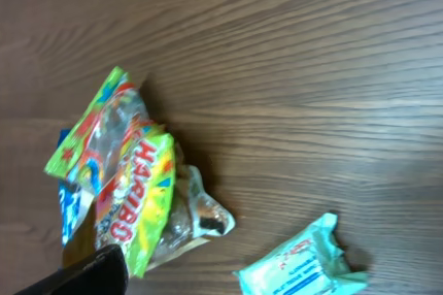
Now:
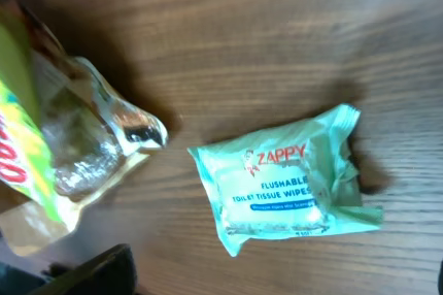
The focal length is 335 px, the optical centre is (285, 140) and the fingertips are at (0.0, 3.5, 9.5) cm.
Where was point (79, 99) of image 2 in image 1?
[178, 192]
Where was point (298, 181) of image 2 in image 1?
[310, 260]
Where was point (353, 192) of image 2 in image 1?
[345, 269]
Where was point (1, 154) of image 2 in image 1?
[123, 218]
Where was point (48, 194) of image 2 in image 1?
[145, 251]
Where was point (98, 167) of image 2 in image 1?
[170, 243]
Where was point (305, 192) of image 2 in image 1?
[316, 266]
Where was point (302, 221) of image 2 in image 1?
[318, 288]
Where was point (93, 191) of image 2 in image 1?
[154, 261]
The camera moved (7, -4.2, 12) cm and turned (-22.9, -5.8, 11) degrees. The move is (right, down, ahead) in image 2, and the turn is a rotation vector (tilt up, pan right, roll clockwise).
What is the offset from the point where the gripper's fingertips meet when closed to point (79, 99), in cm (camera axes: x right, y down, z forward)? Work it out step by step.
Match in image 1: (178, 192)
Lens distortion: small
Corrected for the turn = (178, 192) rotated by (22.9, 5.8, -11) degrees = (213, 73)
Disparity in x = 213 - 79 = 134 px
Pixels from centre = 213 - 285 = -72 px
Depth = (focal length * move right - pixels from centre * move ahead) / disparity = (335 * 7 - (-72) * 12) / 134 = (2345 - (-864)) / 134 = 3209 / 134 = 23.9 cm
Right of the camera = (x - centre x) * depth / focal length = (79 - 285) * 23.9 / 335 = -14.7 cm
Down from the camera = (y - centre y) * depth / focal length = (99 - 140) * 23.9 / 335 = -2.9 cm
Offset = (right, down, depth) - fingertips = (-14.7, -2.9, 23.9) - (0.0, 3.5, 9.5) = (-14.7, -6.4, 14.4) cm
Would closing now pinch that exact spot? no
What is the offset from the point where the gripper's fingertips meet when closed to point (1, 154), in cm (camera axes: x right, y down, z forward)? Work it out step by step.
Match in image 1: (123, 218)
Lens distortion: small
Corrected for the turn = (123, 218) rotated by (22.9, 5.8, -11) degrees = (171, 107)
Disparity in x = 171 - 1 = 170 px
Pixels from centre = 171 - 285 = -114 px
Depth = (focal length * move right - pixels from centre * move ahead) / disparity = (335 * 7 - (-114) * 12) / 170 = (2345 - (-1368)) / 170 = 3713 / 170 = 21.8 cm
Right of the camera ~ -18.7 cm
Down from the camera ~ 0.9 cm
Offset = (right, down, depth) - fingertips = (-18.7, 0.9, 21.8) - (0.0, 3.5, 9.5) = (-18.7, -2.6, 12.3) cm
Would closing now pinch that exact spot? no
